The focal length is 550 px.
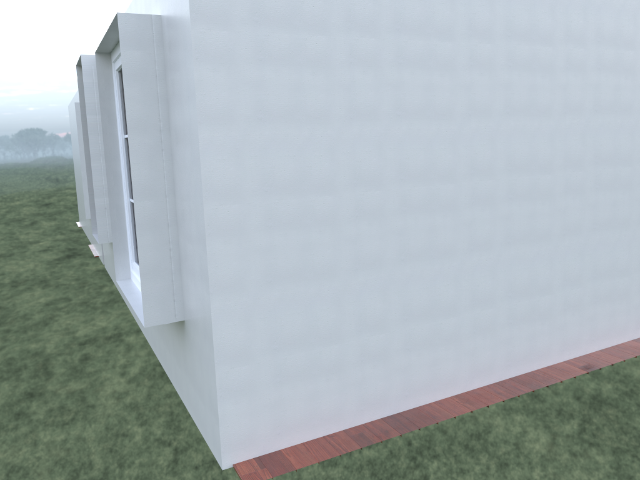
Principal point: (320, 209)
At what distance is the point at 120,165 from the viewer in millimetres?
4869

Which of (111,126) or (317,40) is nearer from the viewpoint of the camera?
(317,40)

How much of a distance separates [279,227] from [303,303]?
492mm

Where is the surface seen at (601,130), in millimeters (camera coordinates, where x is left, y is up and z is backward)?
(-2235, 625, -4394)

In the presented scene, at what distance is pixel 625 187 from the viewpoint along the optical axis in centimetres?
459

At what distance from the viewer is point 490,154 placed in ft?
12.8

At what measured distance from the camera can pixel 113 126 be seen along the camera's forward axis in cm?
481

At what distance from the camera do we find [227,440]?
3.18 meters

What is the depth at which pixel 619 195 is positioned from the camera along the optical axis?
180 inches

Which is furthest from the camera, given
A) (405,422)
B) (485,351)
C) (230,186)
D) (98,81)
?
(98,81)

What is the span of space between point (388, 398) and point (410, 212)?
4.08ft

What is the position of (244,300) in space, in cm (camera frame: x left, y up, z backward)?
(43, -52, -315)

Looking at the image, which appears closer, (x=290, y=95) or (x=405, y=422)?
(x=290, y=95)

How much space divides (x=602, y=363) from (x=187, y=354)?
3194 millimetres

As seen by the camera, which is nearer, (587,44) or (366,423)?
(366,423)

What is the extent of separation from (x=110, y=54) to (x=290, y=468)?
3.62 metres

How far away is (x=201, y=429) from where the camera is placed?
358cm

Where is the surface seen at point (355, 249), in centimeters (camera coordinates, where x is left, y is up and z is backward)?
(-22, -25, -346)

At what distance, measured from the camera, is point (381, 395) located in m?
3.65

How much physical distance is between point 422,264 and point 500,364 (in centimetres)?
110

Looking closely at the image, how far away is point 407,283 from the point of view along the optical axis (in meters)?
3.66

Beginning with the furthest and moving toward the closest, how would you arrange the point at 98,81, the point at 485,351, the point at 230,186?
the point at 98,81 → the point at 485,351 → the point at 230,186

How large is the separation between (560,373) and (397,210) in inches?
75.9
